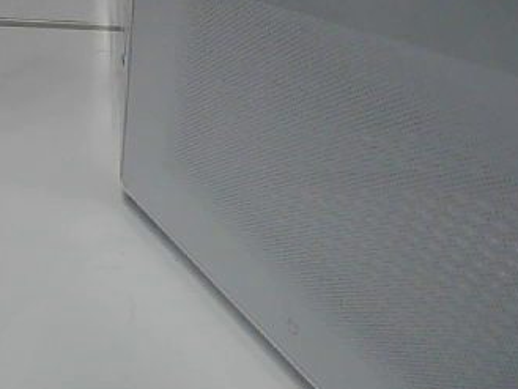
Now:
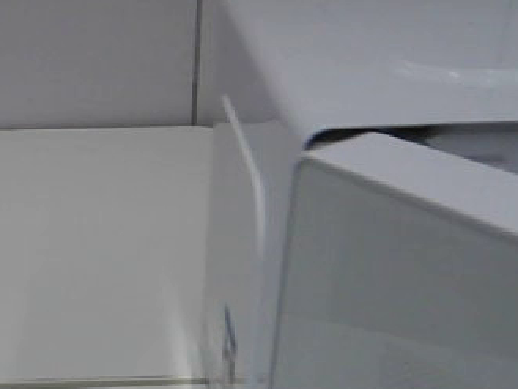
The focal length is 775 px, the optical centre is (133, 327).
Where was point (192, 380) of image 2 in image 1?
[110, 27]
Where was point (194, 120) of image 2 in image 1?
out of view
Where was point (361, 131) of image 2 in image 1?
out of view
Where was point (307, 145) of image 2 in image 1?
out of view
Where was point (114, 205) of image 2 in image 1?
out of view
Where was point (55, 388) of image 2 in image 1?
[1, 26]
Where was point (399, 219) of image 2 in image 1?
out of view
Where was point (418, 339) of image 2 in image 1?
out of view
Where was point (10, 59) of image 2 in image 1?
out of view
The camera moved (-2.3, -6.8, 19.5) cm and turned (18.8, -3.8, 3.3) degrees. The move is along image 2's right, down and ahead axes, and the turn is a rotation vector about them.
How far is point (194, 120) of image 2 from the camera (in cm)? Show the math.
In image 1: out of view, so can't triangulate
Depth by eye ≈ 105.6 cm
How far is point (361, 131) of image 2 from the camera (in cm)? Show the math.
In image 1: out of view, so can't triangulate
Depth by eye ≈ 21.9 cm
